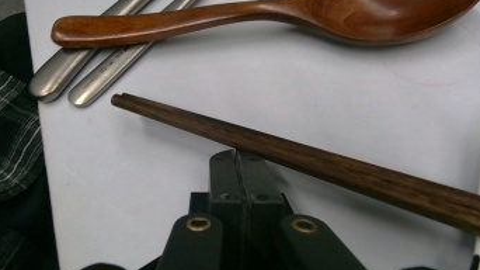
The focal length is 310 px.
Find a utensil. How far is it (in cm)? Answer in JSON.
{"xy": [58, 71], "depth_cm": 14.2}
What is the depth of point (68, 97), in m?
0.14
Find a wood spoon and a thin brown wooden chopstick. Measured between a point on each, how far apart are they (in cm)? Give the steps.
Wood spoon: at (375, 14), depth ≈ 11.9 cm
Thin brown wooden chopstick: at (466, 211), depth ≈ 8.0 cm
Gap across the image ≈ 6.9 cm
Depth gap = 11.9 − 8.0 = 3.9 cm
Straight-line distance = √(gap across the image² + depth gap²) = √(6.9² + 3.9²) = 7.9 cm
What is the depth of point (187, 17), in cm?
13.6
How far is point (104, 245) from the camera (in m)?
0.11
